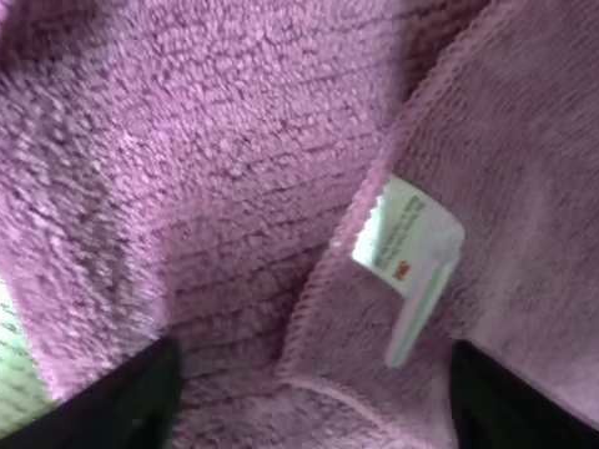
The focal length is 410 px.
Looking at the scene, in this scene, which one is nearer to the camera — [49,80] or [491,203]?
[49,80]

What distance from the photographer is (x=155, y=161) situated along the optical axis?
85 millimetres

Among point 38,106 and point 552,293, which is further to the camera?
point 552,293

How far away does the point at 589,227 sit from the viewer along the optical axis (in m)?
0.119

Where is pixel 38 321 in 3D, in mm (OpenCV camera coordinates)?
(-55, 20, 86)

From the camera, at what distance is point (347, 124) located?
9.2 centimetres

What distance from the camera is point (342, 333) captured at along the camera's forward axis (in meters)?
0.104

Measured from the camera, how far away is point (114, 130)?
82 mm

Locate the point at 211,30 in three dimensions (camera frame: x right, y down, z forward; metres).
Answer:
(-0.018, -0.040, 0.083)

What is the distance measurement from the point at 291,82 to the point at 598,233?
0.340 ft

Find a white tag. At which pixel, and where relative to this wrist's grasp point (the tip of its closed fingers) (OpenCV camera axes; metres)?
(408,237), offset (0.025, -0.031, 0.005)

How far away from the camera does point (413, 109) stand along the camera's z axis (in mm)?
95

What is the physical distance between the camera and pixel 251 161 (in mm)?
89

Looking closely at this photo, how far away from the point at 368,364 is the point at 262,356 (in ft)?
0.097

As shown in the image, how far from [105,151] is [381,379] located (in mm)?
89

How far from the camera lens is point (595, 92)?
105 millimetres

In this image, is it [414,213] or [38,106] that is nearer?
[38,106]

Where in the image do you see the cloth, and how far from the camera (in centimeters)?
[189,187], 8.8 centimeters
